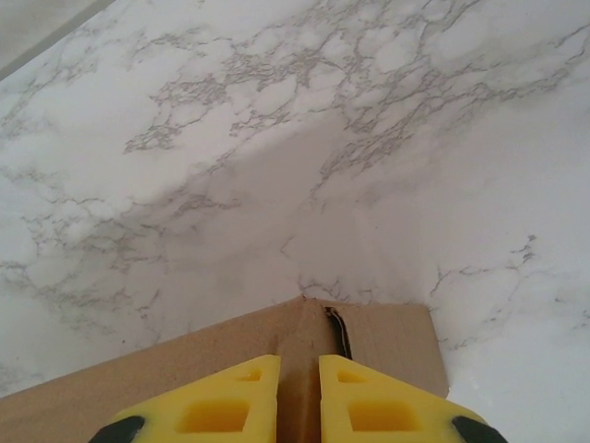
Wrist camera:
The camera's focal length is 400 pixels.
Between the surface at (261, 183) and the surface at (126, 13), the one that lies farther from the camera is the surface at (126, 13).
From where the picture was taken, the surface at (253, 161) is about 30.9 centimetres away.
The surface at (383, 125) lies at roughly 27.0 centimetres from the camera.
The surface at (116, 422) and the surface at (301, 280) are 21.8 centimetres apart.
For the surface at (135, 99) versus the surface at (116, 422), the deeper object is the surface at (135, 99).
